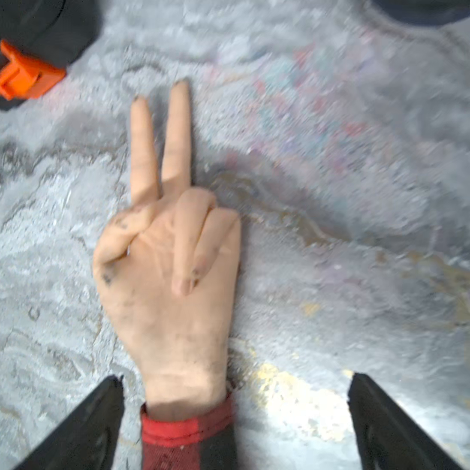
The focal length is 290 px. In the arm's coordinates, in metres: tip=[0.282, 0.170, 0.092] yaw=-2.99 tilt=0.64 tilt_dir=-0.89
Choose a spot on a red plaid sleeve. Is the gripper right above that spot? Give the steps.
Red plaid sleeve: at (189, 449)
Where the gripper would land: (289, 330)
Offset right in the image ≈ -0.046 m
Offset up in the image ≈ -0.054 m
Image right, in the arm's axes = (cos(yaw), sin(yaw)) = (cos(-2.99), sin(-2.99)) = (-0.989, -0.151)
Image up, in the arm's axes = (-sin(yaw), cos(yaw)) = (0.151, -0.989)
Move = offset right × image right + offset up × image up = -0.046 × (-0.989, -0.151) + (-0.054) × (0.151, -0.989) = (0.037, 0.060) m
Target = tip + move = (0.282, 0.170) + (0.037, 0.060) = (0.319, 0.230) m
Distance to move = √(0.037² + 0.060²) = 0.070 m
Lined up (within 0.02 m)? 0.070 ≥ 0.02, so no
